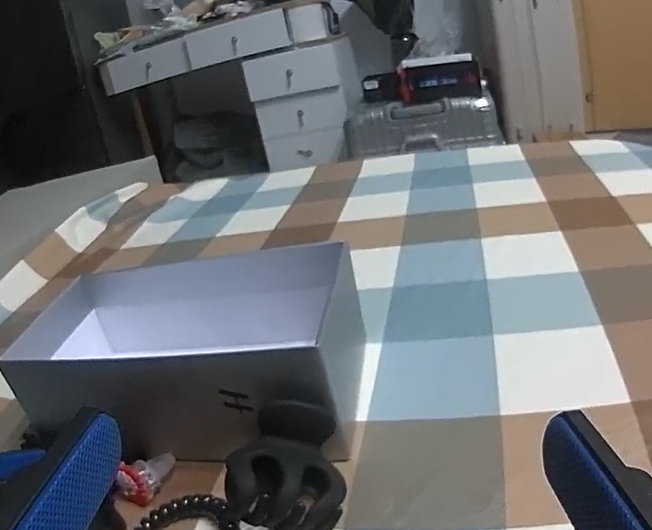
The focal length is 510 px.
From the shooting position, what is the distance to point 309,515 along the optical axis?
0.557 feet

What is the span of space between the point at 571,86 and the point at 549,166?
1.243 m

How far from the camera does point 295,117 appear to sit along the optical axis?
178.4 centimetres

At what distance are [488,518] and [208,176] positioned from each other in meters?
1.996

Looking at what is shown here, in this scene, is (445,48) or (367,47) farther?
(367,47)

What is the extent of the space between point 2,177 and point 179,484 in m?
2.592

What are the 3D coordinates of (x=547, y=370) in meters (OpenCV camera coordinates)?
(0.112, 0.053, 0.235)

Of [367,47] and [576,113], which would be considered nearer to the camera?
[576,113]

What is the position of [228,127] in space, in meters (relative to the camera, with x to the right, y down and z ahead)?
(-0.412, -0.579, 2.072)

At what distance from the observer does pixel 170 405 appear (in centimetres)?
21.5

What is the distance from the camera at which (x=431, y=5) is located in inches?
74.39

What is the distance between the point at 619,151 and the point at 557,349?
363 millimetres

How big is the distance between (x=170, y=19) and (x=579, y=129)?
5.015 ft

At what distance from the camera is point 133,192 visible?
2.200 ft

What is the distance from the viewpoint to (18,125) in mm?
2000

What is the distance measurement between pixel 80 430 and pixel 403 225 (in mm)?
364

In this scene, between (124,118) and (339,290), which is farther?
(124,118)

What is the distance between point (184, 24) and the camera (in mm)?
1713

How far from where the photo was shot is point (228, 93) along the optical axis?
2188 millimetres

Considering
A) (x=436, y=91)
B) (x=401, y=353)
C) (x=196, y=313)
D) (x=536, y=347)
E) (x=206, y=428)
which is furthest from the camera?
(x=436, y=91)

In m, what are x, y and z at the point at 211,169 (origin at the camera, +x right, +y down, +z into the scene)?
(-0.475, -0.397, 2.047)

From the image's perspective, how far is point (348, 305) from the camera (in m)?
0.253

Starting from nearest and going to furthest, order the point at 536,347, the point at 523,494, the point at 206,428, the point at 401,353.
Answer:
1. the point at 523,494
2. the point at 206,428
3. the point at 536,347
4. the point at 401,353
